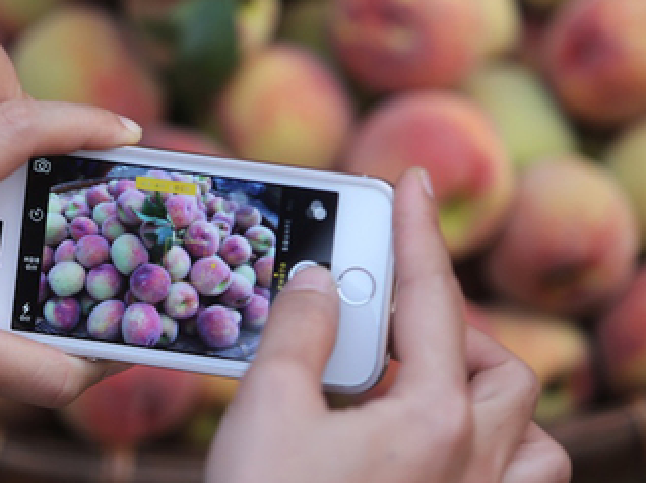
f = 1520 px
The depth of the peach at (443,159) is 0.562 metres.
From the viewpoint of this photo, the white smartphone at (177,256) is 0.402 metres away.
